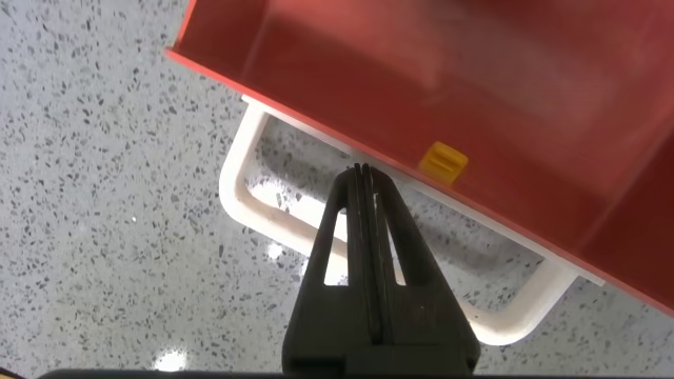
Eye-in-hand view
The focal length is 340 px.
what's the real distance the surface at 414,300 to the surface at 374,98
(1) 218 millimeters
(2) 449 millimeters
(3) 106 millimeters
(3)
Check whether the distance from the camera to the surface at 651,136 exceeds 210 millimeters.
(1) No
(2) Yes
(1)
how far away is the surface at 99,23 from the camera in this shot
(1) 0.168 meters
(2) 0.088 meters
(1)
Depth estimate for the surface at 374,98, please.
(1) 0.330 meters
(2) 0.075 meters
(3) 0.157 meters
(3)
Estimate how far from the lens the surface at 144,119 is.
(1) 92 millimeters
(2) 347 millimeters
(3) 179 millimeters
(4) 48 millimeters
(3)
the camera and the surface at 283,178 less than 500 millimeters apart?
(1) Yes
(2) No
(1)
